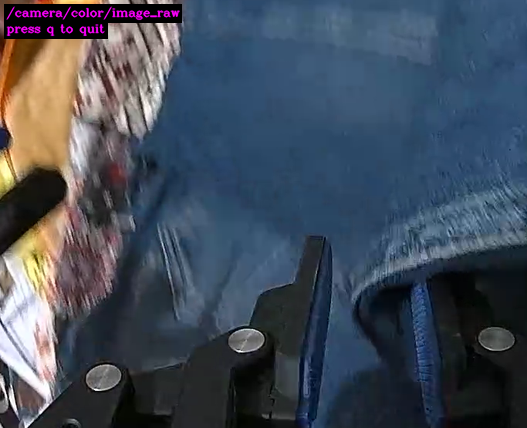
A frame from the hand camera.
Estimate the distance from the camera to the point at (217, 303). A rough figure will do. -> Maybe 24 cm.
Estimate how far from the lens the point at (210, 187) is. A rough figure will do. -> Estimated at 28 cm.
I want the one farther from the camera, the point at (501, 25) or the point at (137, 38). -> That's the point at (137, 38).
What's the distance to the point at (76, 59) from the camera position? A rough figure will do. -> Somewhere near 38 cm.
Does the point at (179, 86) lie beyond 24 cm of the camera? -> yes
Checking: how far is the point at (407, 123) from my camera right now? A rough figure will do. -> It's roughly 18 cm from the lens.
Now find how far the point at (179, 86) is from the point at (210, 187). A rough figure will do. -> Straight line: 9 cm.
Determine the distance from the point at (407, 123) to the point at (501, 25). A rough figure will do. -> About 5 cm.
